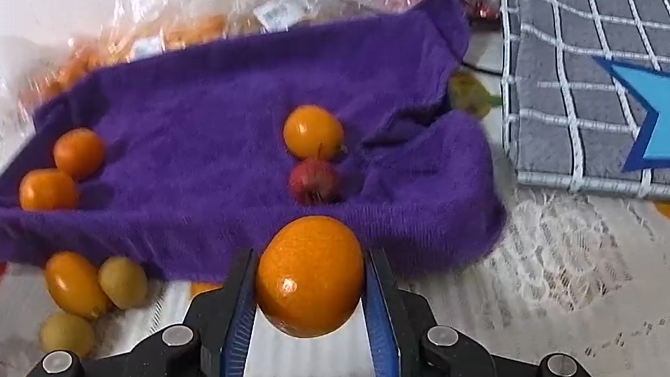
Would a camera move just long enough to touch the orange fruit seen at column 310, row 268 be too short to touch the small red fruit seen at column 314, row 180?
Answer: yes
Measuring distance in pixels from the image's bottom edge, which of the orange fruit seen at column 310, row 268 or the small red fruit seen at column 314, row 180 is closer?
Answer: the orange fruit
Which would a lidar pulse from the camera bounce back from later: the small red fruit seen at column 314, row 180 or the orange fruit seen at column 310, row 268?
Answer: the small red fruit
